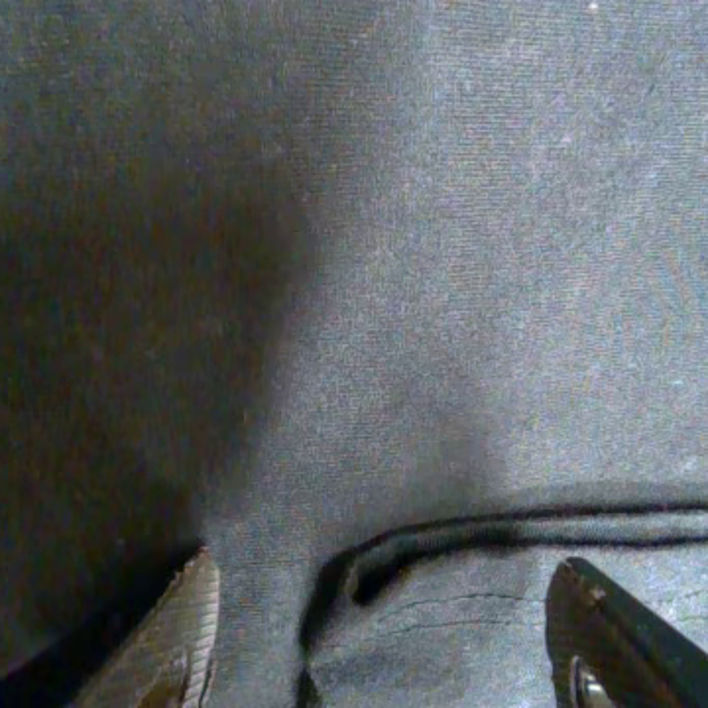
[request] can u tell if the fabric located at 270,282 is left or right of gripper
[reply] Left
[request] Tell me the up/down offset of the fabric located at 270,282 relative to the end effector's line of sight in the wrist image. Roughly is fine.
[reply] 0.04 m up
